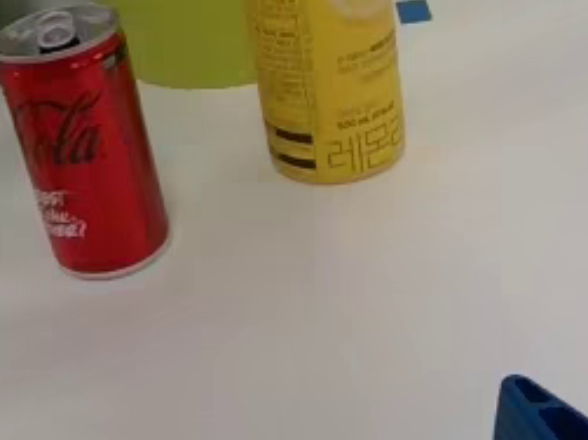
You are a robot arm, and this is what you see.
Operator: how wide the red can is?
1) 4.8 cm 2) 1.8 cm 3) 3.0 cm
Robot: 1) 4.8 cm
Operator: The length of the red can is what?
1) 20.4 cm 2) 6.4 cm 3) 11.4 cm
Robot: 3) 11.4 cm
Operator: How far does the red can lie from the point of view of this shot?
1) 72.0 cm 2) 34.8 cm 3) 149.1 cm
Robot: 2) 34.8 cm
